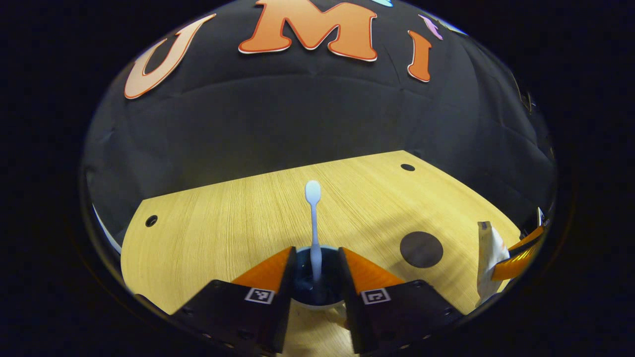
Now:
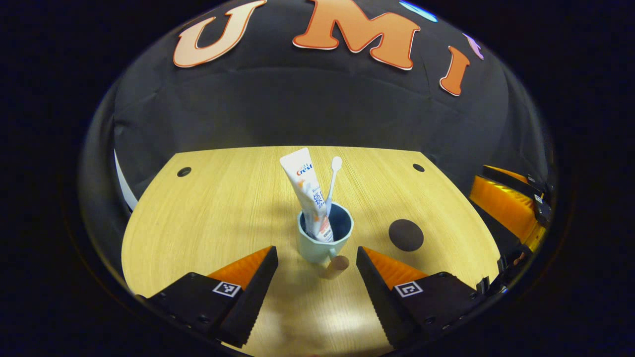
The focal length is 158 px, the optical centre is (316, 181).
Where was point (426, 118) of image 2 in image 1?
[403, 112]
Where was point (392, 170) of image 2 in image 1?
[381, 177]
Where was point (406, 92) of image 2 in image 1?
[376, 87]
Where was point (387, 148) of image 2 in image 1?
[369, 154]
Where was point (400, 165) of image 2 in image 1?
[387, 170]
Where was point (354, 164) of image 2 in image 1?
[337, 181]
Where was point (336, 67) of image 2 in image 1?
[294, 70]
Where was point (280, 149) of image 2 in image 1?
[248, 181]
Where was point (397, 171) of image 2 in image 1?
[386, 177]
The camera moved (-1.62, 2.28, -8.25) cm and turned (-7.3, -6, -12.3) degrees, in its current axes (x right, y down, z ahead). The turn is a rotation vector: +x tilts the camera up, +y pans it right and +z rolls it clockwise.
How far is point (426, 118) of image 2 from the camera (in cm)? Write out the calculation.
Same point in image 1: (403, 112)
Lens distortion: too large to triangulate
Depth ≈ 49.5 cm
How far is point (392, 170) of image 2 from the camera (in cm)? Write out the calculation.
Same point in image 1: (381, 177)
Lens distortion: too large to triangulate
Depth ≈ 50.6 cm
